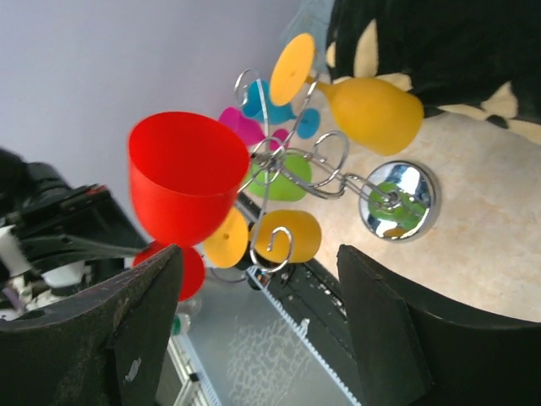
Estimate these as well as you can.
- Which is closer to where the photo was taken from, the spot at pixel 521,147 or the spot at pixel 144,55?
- The spot at pixel 521,147
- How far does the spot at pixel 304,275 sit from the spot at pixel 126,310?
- 65.8 cm
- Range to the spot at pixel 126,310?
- 8.8 cm
